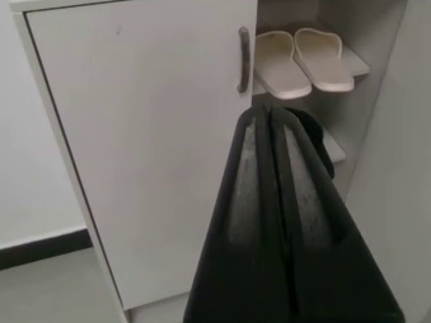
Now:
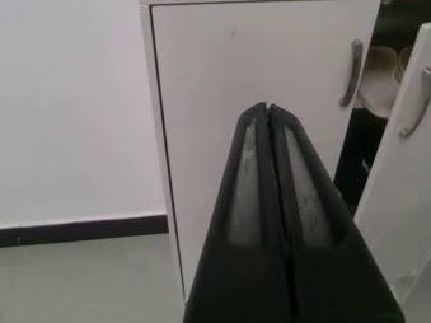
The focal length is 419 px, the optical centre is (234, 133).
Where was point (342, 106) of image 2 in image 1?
[241, 93]
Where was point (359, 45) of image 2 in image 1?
[245, 32]
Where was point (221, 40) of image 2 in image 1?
[107, 40]
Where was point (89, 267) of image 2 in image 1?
[21, 294]
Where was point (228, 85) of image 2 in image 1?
[123, 85]
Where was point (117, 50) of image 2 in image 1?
[14, 63]
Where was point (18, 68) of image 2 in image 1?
out of view
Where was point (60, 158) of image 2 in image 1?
out of view
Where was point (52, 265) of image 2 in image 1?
out of view
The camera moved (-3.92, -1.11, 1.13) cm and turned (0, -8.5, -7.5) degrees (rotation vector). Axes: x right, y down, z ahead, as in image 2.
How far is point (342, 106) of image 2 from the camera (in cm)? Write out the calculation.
In image 1: (241, 93)
Lens distortion: small
Corrected for the turn = (241, 93) rotated by (0, 8.5, 7.5) degrees = (309, 98)
Disparity in x = 309 - 342 = -33 px
Pixels from centre = 309 - 234 = 75 px
Depth = (focal length * move right - pixels from centre * move ahead) / disparity = (419 * (-3.92) - 75 * 1.13) / (-33) = (-1642.48 - 84.75) / (-33) = -1727.23 / (-33) = 52.3 cm
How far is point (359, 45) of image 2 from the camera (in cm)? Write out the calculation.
In image 1: (245, 32)
Lens distortion: small
Corrected for the turn = (245, 32) rotated by (0, 8.5, 7.5) degrees = (321, 37)
Disparity in x = 321 - 359 = -38 px
Pixels from centre = 321 - 234 = 87 px
Depth = (focal length * move right - pixels from centre * move ahead) / disparity = (419 * (-3.92) - 87 * 1.13) / (-38) = (-1642.48 - 98.31) / (-38) = -1740.79 / (-38) = 45.8 cm
